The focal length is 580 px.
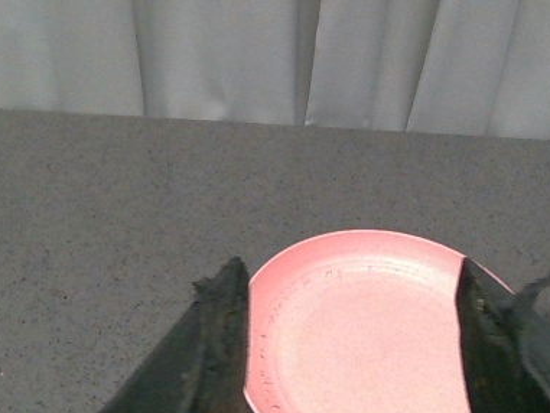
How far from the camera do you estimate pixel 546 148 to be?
0.709 meters

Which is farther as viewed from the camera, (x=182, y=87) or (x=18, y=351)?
(x=182, y=87)

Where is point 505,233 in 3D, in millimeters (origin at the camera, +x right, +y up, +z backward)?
(229, -26, -567)

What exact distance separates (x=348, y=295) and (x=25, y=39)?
48.4 cm

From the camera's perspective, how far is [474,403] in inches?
3.64

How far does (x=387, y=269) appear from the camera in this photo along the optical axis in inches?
19.61

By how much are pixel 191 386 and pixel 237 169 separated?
570mm

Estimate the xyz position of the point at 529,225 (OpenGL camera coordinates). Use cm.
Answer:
(25.7, -2.0, -57.8)

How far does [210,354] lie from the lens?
0.076 meters

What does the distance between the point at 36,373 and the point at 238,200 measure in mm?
251

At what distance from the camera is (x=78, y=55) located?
0.678m

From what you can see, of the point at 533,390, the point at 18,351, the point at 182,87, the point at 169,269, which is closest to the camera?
the point at 533,390

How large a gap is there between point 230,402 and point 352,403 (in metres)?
0.336

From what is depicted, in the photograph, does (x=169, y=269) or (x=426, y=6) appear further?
(x=426, y=6)

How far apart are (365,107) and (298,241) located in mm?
244

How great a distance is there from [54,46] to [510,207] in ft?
1.796

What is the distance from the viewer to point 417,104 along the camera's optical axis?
0.691 meters

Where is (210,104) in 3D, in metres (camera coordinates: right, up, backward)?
(-0.081, 0.127, -0.716)

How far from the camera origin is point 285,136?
700 mm

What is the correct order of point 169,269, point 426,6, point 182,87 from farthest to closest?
1. point 182,87
2. point 426,6
3. point 169,269

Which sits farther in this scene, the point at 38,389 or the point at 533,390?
the point at 38,389

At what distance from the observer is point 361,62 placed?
66.4 centimetres

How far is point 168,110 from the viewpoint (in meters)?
0.729
